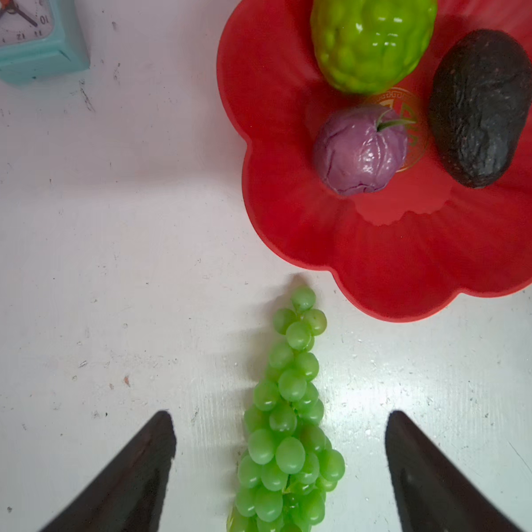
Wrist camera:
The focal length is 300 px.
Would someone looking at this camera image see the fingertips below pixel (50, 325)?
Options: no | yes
yes
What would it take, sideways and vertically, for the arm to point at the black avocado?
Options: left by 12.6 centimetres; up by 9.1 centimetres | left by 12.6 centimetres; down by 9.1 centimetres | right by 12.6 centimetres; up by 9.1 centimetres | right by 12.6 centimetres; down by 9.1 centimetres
right by 12.6 centimetres; up by 9.1 centimetres
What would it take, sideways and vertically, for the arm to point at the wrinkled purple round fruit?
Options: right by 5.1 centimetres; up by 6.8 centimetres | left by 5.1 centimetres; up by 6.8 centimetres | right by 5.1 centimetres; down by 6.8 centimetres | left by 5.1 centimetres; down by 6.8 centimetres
right by 5.1 centimetres; up by 6.8 centimetres
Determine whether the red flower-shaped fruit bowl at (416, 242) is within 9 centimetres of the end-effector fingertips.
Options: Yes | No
No
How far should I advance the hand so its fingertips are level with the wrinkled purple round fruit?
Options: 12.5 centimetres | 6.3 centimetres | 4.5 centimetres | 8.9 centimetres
12.5 centimetres
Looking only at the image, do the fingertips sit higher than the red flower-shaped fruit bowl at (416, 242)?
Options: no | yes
no
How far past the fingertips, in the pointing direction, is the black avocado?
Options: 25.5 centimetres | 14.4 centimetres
14.4 centimetres
